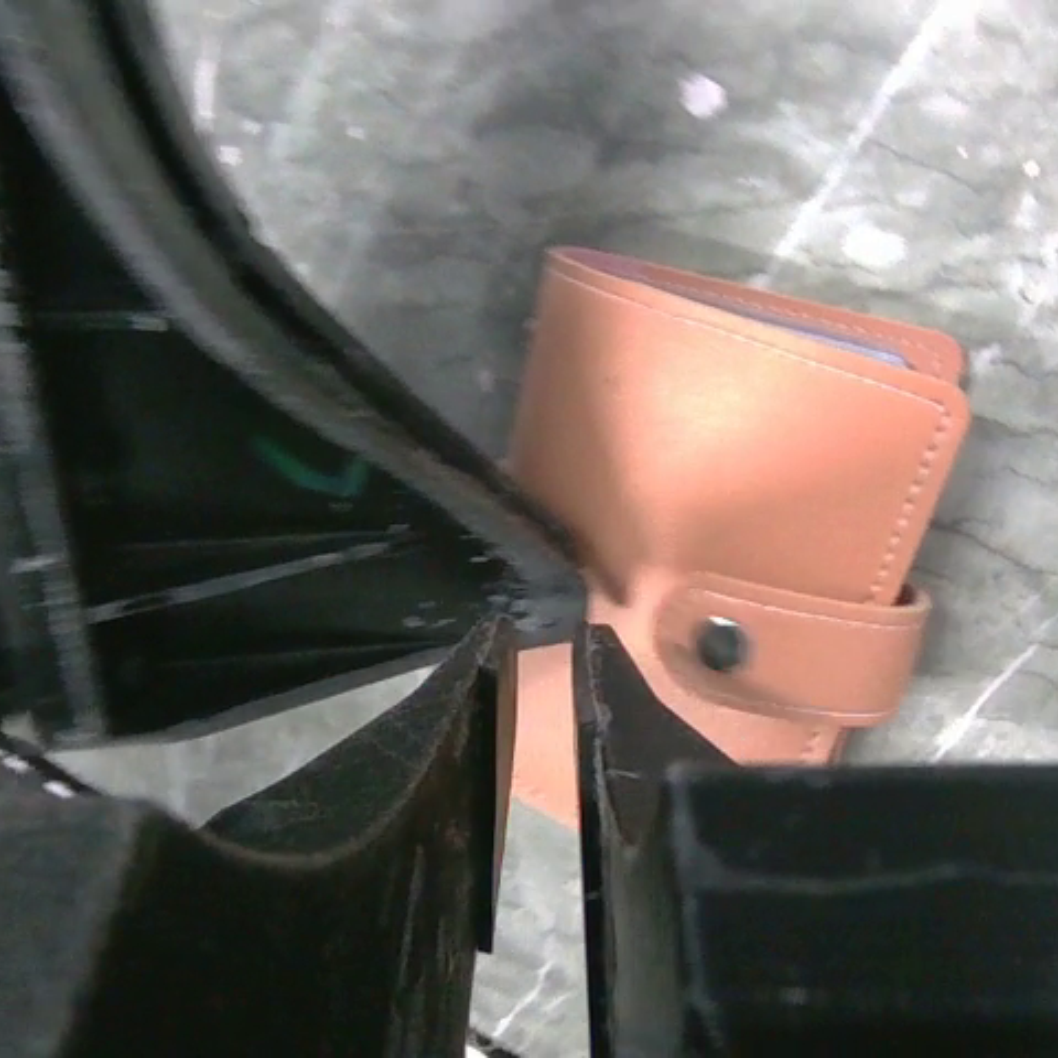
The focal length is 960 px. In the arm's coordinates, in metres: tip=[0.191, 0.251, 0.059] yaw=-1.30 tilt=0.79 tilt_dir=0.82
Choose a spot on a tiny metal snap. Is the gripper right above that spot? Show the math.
Tiny metal snap: pixel (724, 638)
Spot straight below the gripper: (664, 572)
Gap right in the image ≈ 0.020 m
Gap up in the image ≈ -0.004 m
Image right, in the arm's axes = (cos(yaw), sin(yaw)) = (cos(-1.30), sin(-1.30)) = (0.267, -0.964)
Image up, in the arm's axes = (-sin(yaw), cos(yaw)) = (0.964, 0.267)
Move = gap right × image right + gap up × image up = 0.020 × (0.267, -0.964) + (-0.004) × (0.964, 0.267) = (0.001, -0.020) m
Goal = tip + move = (0.191, 0.251) + (0.001, -0.020) = (0.192, 0.231) m
Distance to move = √(0.001² + (-0.020)²) = 0.02002 m
Lined up (within 0.02 m)? 0.02002 ≥ 0.02, so no
